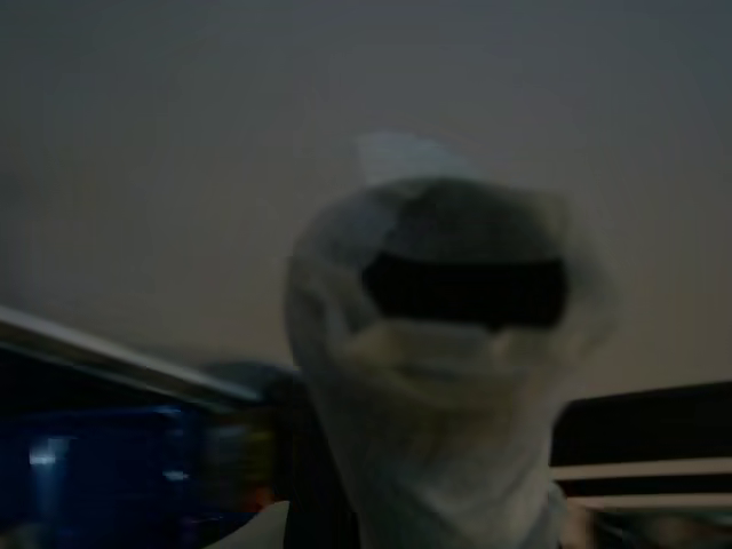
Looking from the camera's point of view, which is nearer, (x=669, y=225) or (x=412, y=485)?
(x=412, y=485)

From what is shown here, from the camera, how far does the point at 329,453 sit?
0.273ft

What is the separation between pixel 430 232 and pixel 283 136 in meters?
0.283

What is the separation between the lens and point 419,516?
73mm

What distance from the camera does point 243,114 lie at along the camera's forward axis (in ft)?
1.068

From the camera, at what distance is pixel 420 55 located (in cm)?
28.5

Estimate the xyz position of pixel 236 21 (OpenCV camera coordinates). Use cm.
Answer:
(-7.8, -14.5, 26.9)

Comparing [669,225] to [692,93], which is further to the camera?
[669,225]

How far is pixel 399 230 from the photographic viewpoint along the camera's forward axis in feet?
0.275

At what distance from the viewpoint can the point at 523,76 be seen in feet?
0.966

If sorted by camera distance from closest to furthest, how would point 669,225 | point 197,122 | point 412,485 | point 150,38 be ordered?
point 412,485, point 150,38, point 197,122, point 669,225

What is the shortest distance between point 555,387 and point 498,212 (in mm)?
32

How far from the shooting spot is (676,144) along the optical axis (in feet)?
1.109

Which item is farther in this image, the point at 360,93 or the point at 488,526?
the point at 360,93

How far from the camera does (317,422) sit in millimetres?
83

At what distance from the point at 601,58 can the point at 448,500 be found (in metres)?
0.297

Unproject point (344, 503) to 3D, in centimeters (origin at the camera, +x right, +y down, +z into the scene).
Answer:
(-0.4, 4.1, 8.1)

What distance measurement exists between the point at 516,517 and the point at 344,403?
35 millimetres

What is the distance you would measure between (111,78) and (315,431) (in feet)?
1.014

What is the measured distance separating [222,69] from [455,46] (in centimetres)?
14.7

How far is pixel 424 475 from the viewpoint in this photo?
0.072 metres

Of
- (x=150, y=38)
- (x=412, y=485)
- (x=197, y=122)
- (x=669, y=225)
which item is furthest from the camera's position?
(x=669, y=225)

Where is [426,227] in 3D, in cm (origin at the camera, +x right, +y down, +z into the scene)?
(1.0, -0.8, 8.4)
